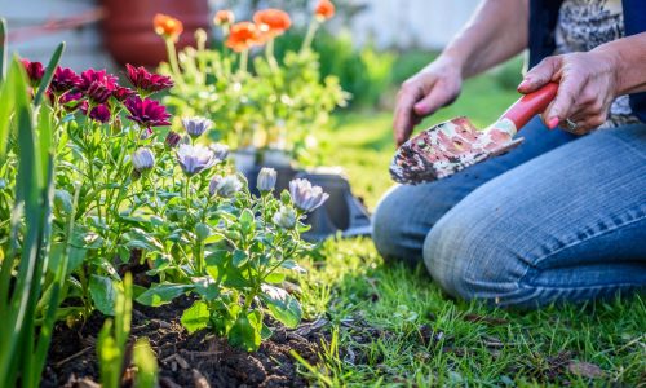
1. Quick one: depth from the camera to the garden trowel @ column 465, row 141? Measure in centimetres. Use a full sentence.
Relative to the camera, the garden trowel @ column 465, row 141 sits at a depth of 161.5 cm.
